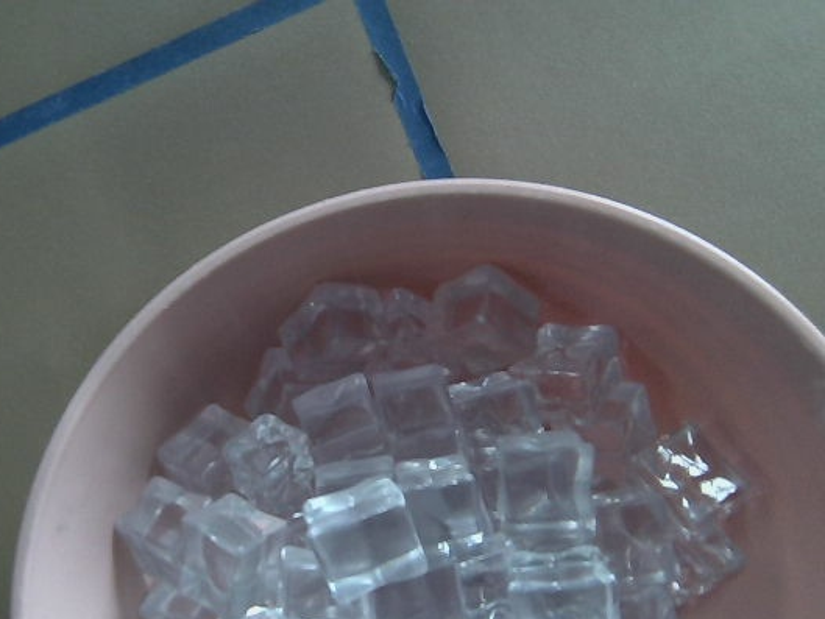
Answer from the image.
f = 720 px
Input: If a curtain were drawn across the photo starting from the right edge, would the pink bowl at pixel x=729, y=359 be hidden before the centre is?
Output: yes
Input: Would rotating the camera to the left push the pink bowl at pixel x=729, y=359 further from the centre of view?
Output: yes
